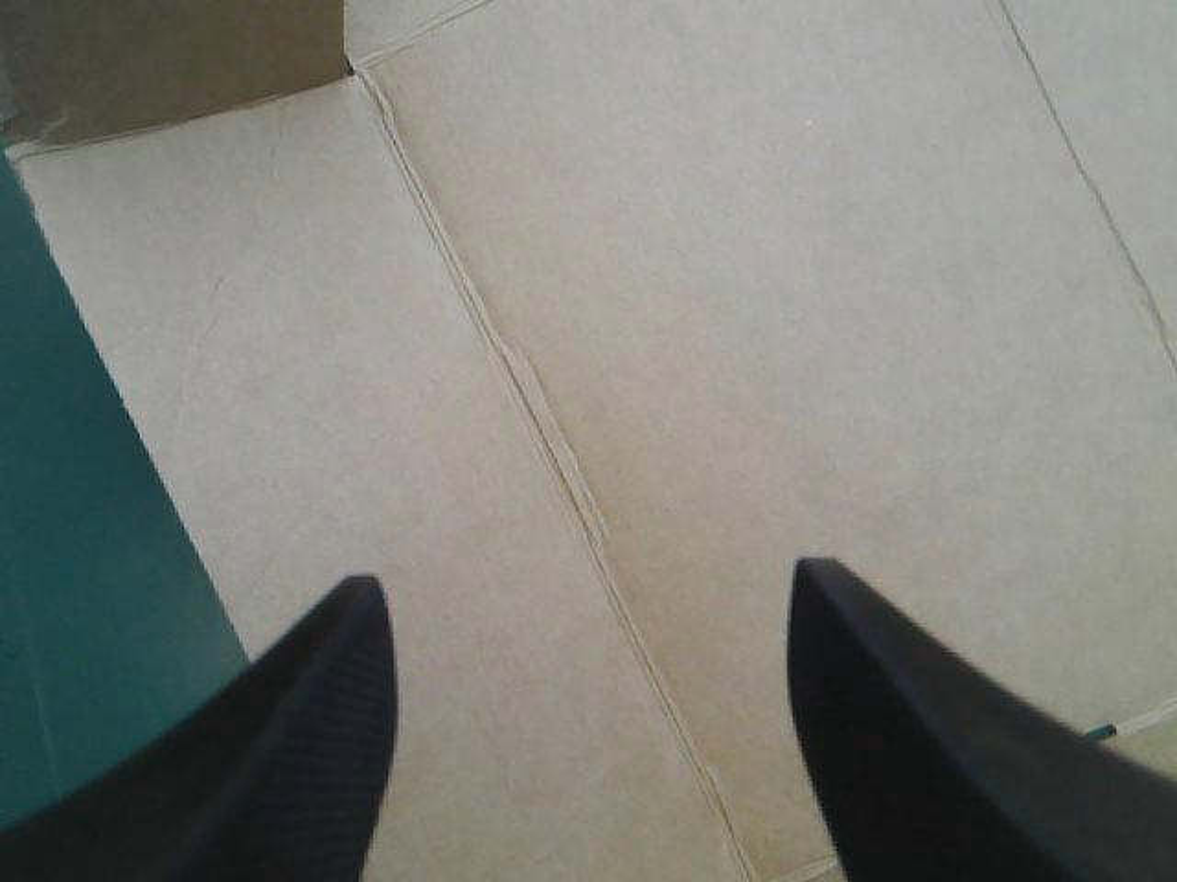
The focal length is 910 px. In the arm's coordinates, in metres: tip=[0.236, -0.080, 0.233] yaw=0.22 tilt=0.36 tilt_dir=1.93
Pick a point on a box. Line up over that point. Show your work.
Box: pixel (554, 443)
Spot straight below the gripper: (615, 491)
Gap right in the picture ~ -0.018 m
Gap up in the picture ~ 0.015 m
Picture right, in the arm's axes = (cos(yaw), sin(yaw)) = (cos(0.22), sin(0.22)) = (0.976, 0.218)
Picture up, in the arm's axes = (-sin(yaw), cos(yaw)) = (-0.218, 0.976)
Move = gap right * picture right + gap up * picture up = -0.018 * (0.976, 0.218) + 0.015 * (-0.218, 0.976) = (-0.021, 0.011) m
Goal = tip + move = (0.236, -0.080) + (-0.021, 0.011) = (0.215, -0.069) m
Length of the move = sqrt((-0.021)**2 + 0.011**2) = 0.024 m
Already lined up (within 0.02 m)? 0.024 >= 0.02, so no
